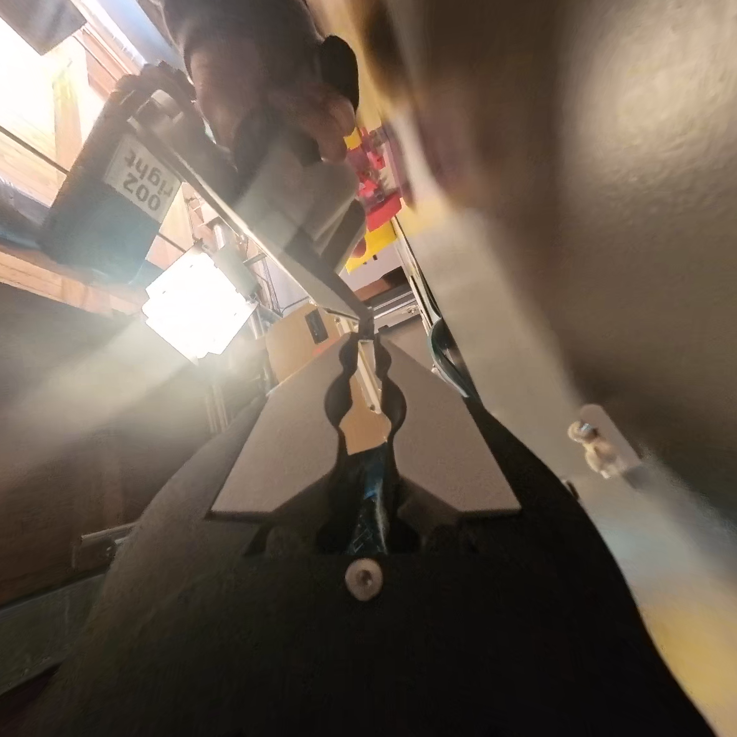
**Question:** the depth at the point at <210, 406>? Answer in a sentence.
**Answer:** The picture puts the point at <210, 406> at a depth of 3.272 meters.

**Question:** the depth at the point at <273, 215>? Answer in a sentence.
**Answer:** The picture puts the point at <273, 215> at a depth of 0.142 meters.

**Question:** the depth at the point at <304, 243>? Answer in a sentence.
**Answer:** The picture puts the point at <304, 243> at a depth of 0.146 meters.

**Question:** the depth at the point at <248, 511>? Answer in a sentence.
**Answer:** The picture puts the point at <248, 511> at a depth of 0.064 meters.

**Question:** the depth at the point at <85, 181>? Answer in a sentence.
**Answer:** The picture puts the point at <85, 181> at a depth of 0.166 meters.

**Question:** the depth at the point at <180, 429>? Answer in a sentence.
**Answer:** The picture puts the point at <180, 429> at a depth of 2.973 meters.

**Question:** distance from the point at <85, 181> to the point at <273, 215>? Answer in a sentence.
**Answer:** The distance separating the point at <85, 181> and the point at <273, 215> is roughly 0.114 meters.

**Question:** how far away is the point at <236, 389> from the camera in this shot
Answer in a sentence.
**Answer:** Measured from the camera, the point at <236, 389> is 3.647 meters away.

